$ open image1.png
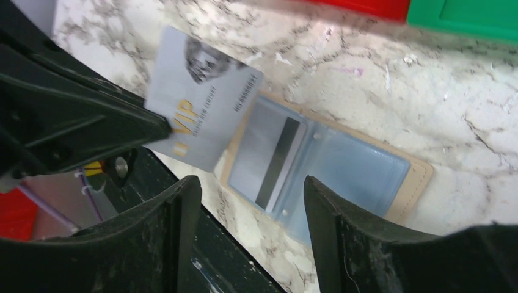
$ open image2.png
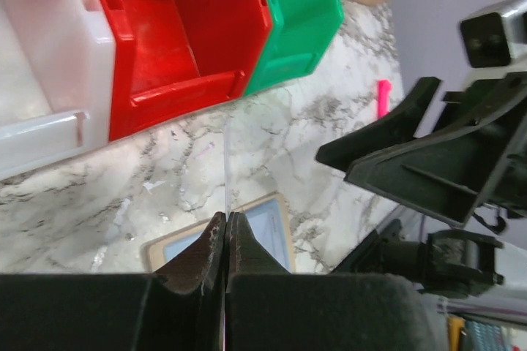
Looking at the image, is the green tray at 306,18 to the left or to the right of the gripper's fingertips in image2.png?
right
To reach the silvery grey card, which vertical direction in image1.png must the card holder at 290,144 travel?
up
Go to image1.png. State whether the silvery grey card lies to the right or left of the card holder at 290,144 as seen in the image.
left
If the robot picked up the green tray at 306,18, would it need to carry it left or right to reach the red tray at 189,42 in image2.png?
left
